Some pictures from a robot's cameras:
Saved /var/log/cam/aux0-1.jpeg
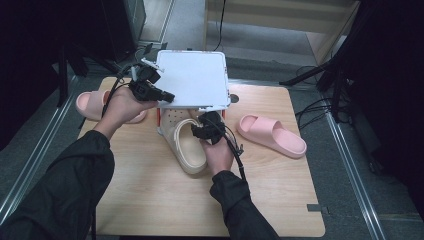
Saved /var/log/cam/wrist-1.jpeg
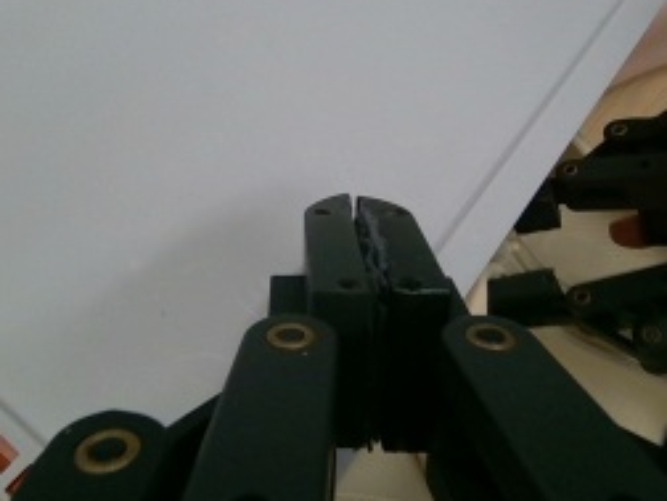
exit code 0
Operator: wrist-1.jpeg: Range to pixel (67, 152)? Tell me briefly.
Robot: The estimated depth of pixel (67, 152) from the camera is 0.11m.
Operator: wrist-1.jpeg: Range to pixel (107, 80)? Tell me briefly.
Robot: The camera is separated from pixel (107, 80) by 0.12m.
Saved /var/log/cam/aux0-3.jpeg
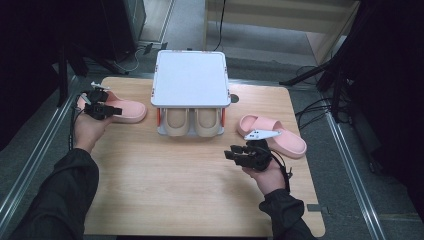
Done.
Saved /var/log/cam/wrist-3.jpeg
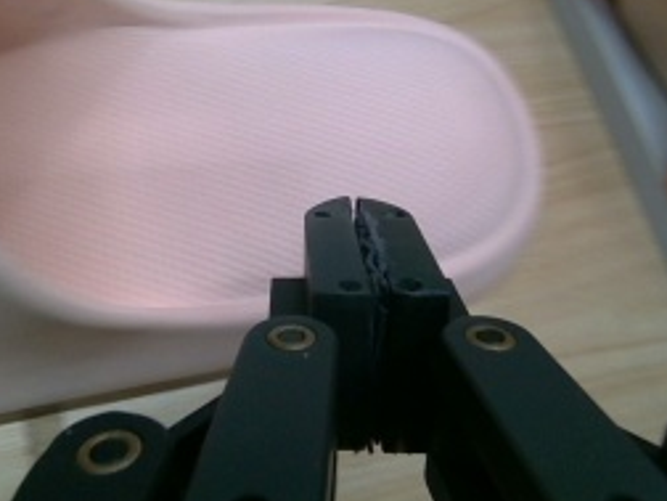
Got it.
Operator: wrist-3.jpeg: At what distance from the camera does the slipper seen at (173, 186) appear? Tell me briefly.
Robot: Looking through the camera, the slipper seen at (173, 186) is about 0.15m away.
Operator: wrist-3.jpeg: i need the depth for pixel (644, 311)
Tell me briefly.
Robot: The depth of pixel (644, 311) is 0.19m.
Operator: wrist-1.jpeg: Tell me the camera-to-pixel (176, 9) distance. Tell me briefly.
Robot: The distance from the camera to pixel (176, 9) is 0.13m.
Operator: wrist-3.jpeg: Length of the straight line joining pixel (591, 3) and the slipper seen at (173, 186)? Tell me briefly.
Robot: The distance from pixel (591, 3) to the slipper seen at (173, 186) is 0.16m.
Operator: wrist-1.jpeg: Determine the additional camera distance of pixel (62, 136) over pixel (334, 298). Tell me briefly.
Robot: Compared with pixel (334, 298), pixel (62, 136) is farther from the lens by 0.03m.
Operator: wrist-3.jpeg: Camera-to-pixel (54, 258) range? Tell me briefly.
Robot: Seen from the camera, pixel (54, 258) lies at a depth of 0.14m.
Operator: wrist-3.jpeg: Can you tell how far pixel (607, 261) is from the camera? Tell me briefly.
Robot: The distance between the lens and pixel (607, 261) is 0.19m.
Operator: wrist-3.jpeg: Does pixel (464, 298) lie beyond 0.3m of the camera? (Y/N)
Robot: N.
